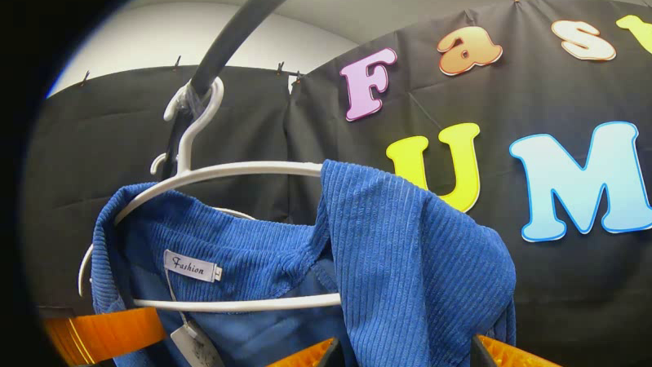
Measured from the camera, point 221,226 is 0.209 m away.
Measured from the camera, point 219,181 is 1.225 m away.
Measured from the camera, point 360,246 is 0.128 m away.
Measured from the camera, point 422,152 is 0.782 m away.
